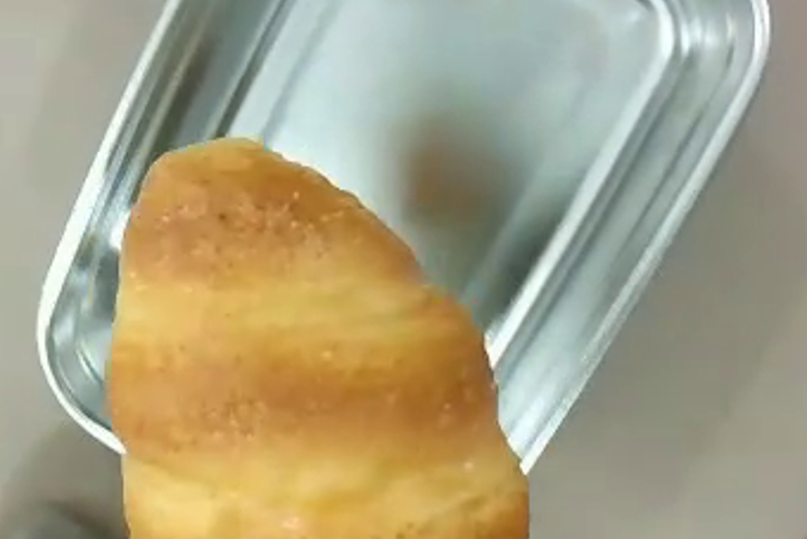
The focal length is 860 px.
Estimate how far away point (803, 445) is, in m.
0.249
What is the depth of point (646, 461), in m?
0.258
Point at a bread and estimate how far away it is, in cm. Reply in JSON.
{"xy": [326, 497], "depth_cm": 8.6}
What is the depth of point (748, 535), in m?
0.259
